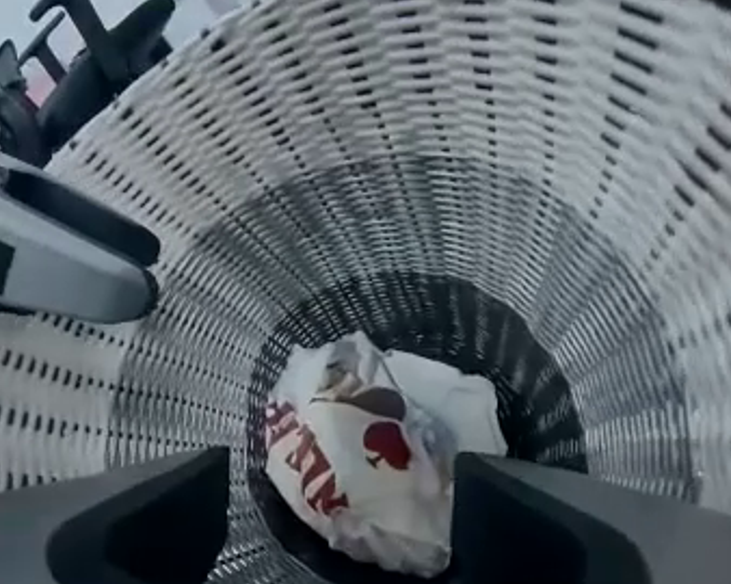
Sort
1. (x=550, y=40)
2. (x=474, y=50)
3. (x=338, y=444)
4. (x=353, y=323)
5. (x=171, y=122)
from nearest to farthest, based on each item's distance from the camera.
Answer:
1. (x=550, y=40)
2. (x=474, y=50)
3. (x=171, y=122)
4. (x=338, y=444)
5. (x=353, y=323)

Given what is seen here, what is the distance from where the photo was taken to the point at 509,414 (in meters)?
0.338

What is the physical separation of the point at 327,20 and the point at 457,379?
0.367m

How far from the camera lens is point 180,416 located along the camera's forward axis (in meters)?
0.260

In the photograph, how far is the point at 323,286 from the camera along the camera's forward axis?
14.78 inches

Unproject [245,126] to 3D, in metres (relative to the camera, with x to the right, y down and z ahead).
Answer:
(-0.090, -0.128, 0.225)

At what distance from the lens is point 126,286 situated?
10.8 centimetres

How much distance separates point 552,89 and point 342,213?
0.199m

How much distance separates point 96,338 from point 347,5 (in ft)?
0.933

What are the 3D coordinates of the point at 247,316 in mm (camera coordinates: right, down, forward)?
(-127, 27, 339)

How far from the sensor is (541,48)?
13.4 cm

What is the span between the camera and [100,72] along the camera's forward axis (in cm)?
53.4

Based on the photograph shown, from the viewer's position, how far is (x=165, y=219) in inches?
9.59

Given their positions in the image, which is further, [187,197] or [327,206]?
[327,206]

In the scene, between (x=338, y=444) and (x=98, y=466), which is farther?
(x=338, y=444)

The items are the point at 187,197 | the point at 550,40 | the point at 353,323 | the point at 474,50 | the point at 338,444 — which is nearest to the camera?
the point at 550,40

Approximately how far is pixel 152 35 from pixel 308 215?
82.2 cm

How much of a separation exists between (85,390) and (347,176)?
0.265m

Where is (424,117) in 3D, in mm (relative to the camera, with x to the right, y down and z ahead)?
(42, -121, 212)

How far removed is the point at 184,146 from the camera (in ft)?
0.722

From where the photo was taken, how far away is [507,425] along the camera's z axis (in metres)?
0.336

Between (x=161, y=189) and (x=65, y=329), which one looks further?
(x=161, y=189)

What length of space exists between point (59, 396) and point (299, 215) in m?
0.244
